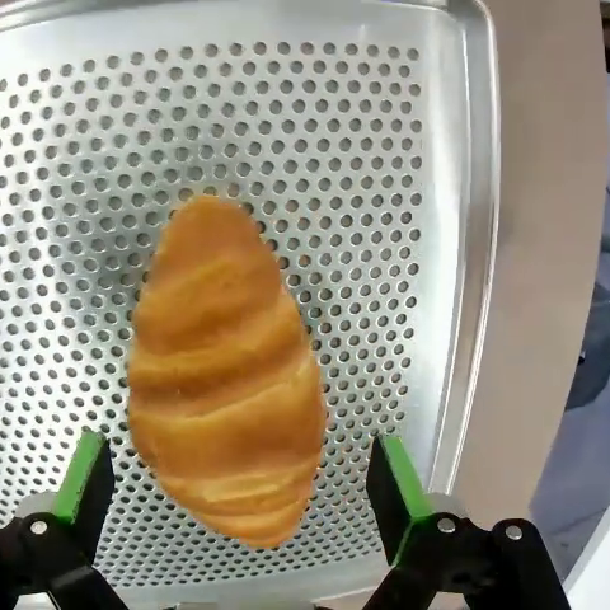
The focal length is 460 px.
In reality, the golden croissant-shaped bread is 0.064m wide.
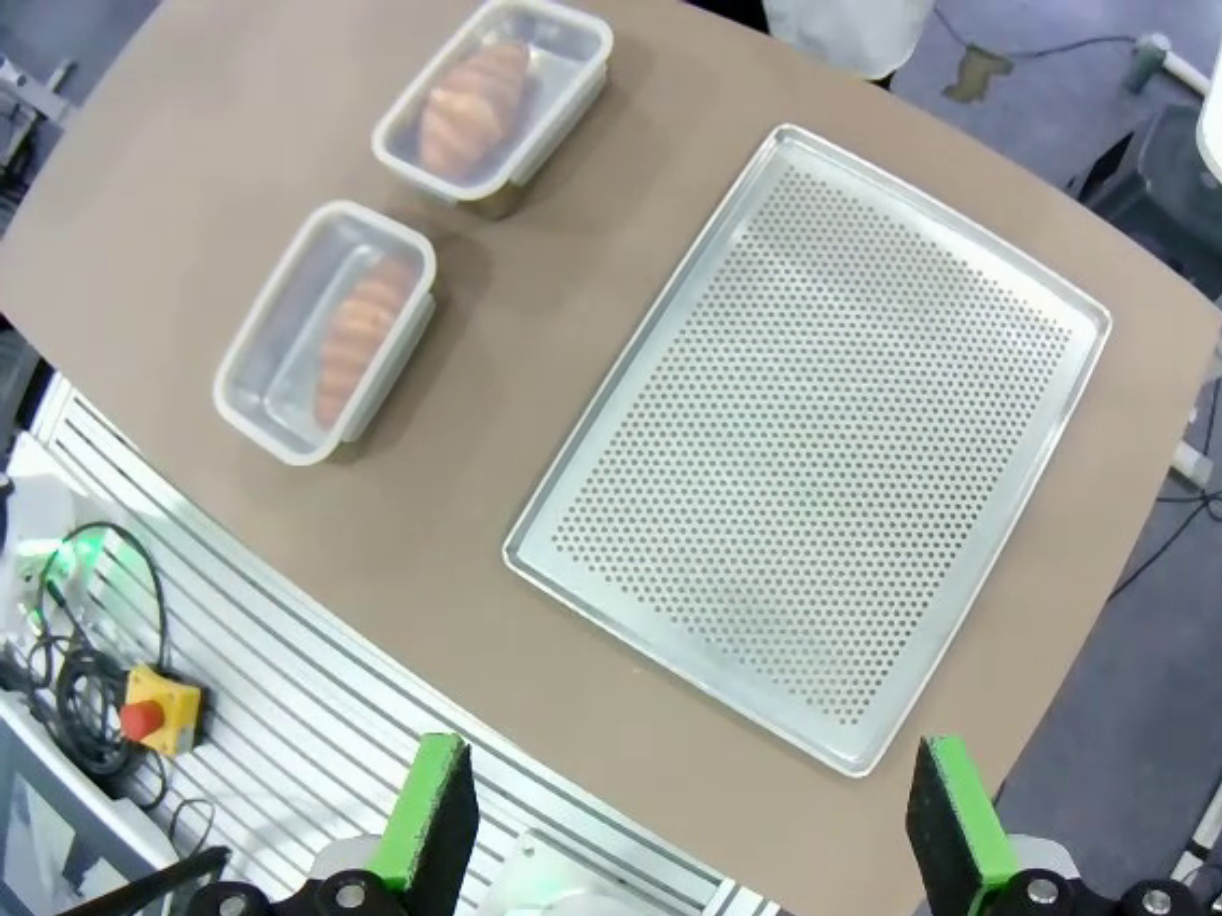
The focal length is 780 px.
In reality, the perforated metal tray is 0.310m wide.
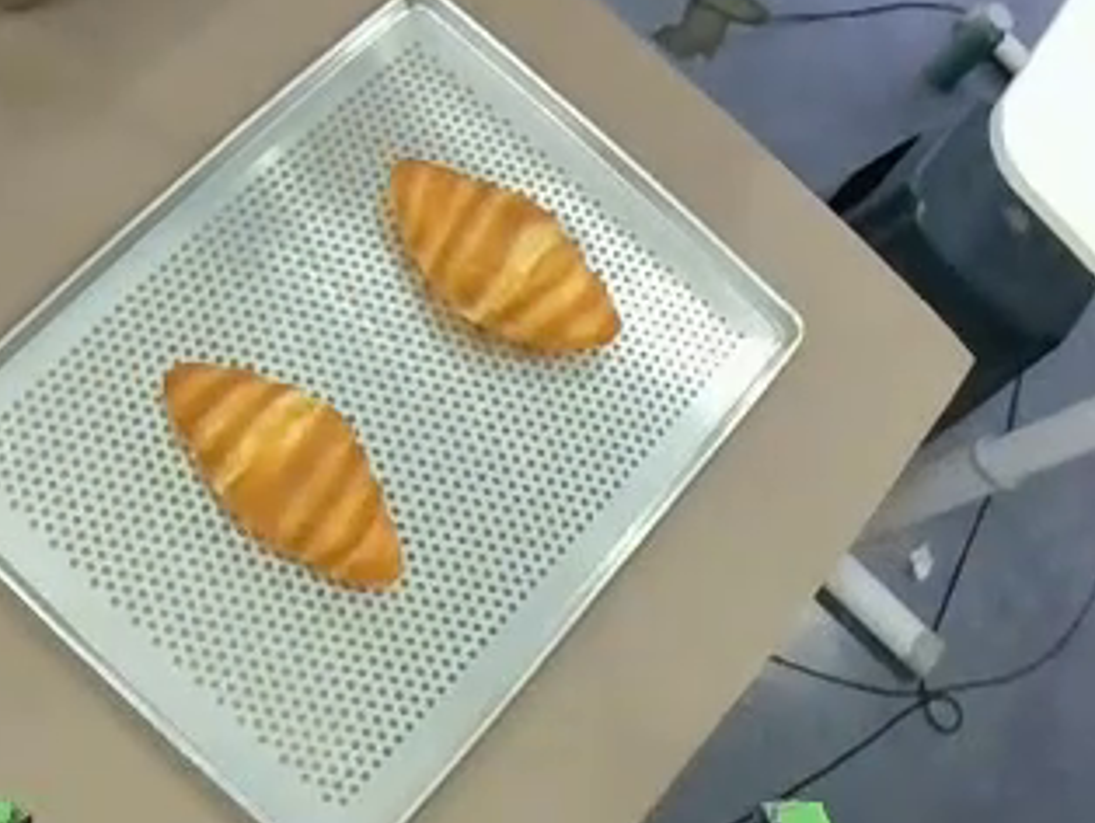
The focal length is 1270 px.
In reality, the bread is 0.071m wide.
